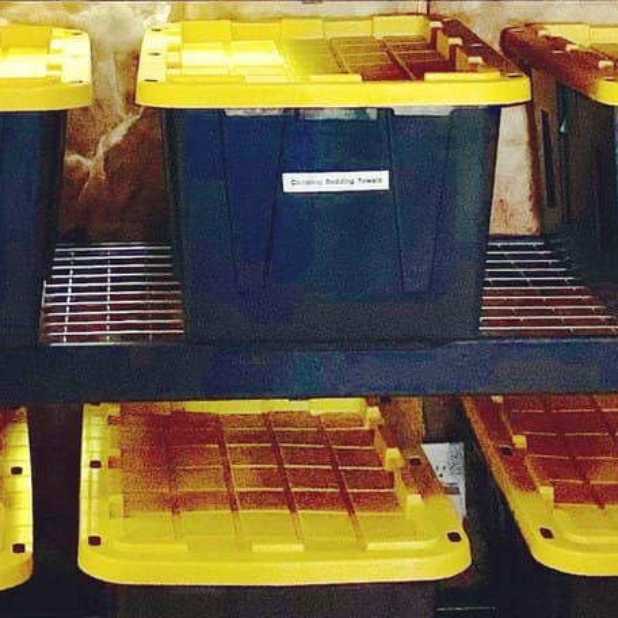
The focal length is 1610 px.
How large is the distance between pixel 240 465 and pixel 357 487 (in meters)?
0.19

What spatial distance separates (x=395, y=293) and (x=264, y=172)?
0.80ft

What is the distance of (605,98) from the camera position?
218 cm

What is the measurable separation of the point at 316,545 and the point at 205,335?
0.34m

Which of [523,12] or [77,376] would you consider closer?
[77,376]

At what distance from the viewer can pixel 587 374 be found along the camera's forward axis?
7.30ft

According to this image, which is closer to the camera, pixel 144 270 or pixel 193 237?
pixel 193 237

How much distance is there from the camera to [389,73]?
2.30 m

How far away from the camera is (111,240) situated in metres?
2.99

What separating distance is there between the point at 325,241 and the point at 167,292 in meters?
0.53

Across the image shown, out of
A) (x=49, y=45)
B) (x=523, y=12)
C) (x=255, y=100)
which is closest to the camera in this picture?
(x=255, y=100)

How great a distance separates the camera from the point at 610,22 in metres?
3.05

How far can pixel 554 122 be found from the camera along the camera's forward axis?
267cm

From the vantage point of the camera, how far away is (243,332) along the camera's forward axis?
7.22 feet

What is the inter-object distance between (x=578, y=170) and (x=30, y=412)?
117 cm

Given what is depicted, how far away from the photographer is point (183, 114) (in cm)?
212

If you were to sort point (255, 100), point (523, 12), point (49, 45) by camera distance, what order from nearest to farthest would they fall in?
1. point (255, 100)
2. point (49, 45)
3. point (523, 12)

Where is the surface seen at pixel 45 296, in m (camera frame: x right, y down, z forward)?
(-0.42, -0.02, 2.57)

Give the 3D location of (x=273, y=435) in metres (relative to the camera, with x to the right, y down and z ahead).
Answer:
(-0.06, 0.21, 2.63)

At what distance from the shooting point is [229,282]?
7.15 feet

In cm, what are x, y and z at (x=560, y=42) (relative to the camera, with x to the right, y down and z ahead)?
(41, -43, 261)

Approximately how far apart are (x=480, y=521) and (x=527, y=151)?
708 millimetres
